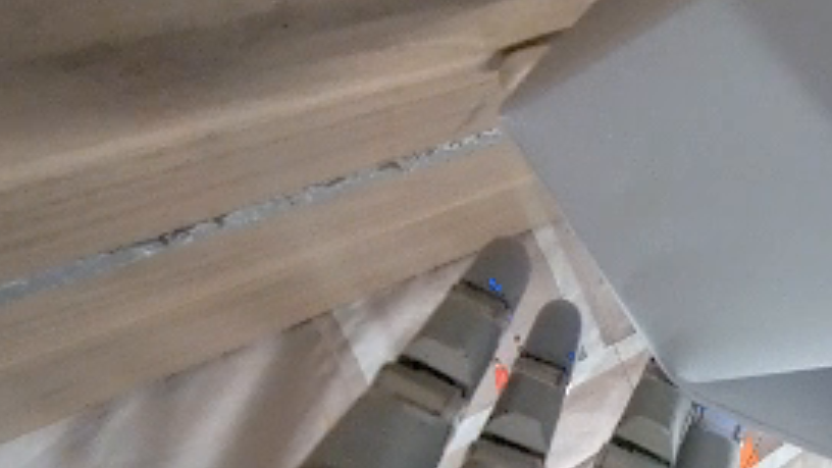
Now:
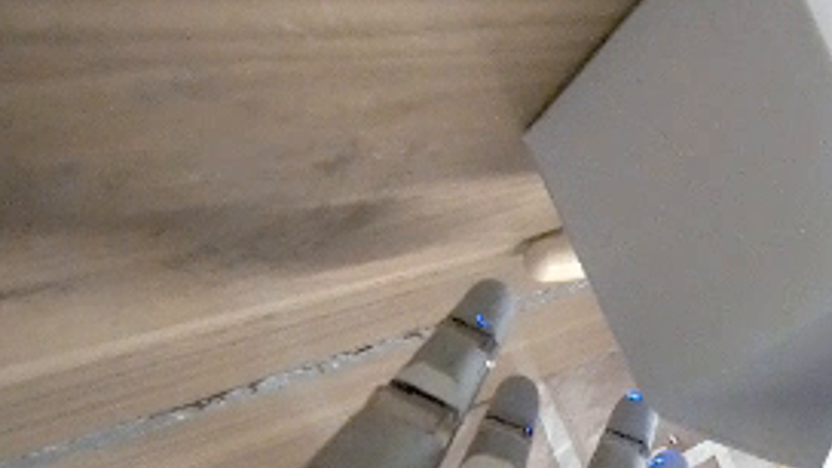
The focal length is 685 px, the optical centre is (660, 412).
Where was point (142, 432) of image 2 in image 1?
[108, 269]
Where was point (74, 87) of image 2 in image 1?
out of view
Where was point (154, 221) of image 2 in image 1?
[24, 6]
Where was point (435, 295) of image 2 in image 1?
[406, 118]
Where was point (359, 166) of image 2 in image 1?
out of view
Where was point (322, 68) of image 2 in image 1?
out of view
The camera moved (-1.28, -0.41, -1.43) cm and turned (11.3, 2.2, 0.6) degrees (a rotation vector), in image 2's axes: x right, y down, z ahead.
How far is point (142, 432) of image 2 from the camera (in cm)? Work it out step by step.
Same point in image 1: (108, 269)
Lens distortion: small, but non-square pixels can throw off triangulation
Depth by eye: about 25.2 cm
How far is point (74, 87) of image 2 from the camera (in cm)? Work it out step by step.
Same point in image 1: out of view, so can't triangulate
Depth by eye: about 10.2 cm
